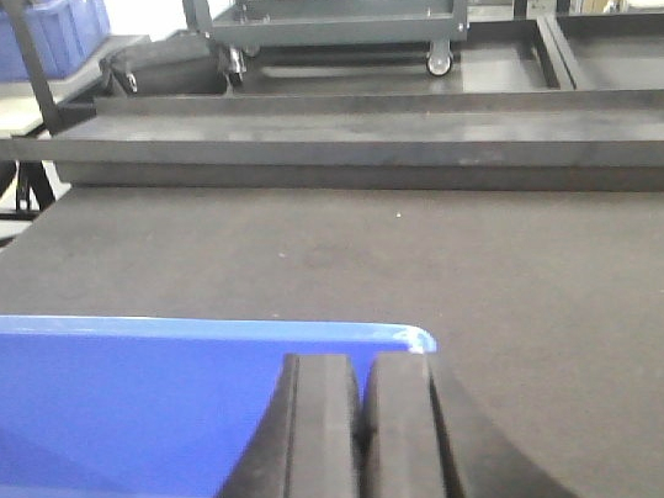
Query: Is the spot at (526, 416) further away from the camera than the spot at (134, 295)? Return JSON.
Result: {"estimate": false}
Query: Is the spot at (121, 77) further away from the camera than the spot at (628, 220)? Return JSON.
Result: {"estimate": true}
Query: Is the spot at (465, 105) further away from the camera than the spot at (543, 245)? Return JSON.
Result: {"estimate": true}
Query: Please verify whether the lens is less than 58 cm from the spot at (17, 275). Return JSON.
Result: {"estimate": false}
Query: If you stretched a string from the spot at (121, 77) straight to the spot at (134, 295), how long would it be in centimetres? Return JSON.
Result: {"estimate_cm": 96}
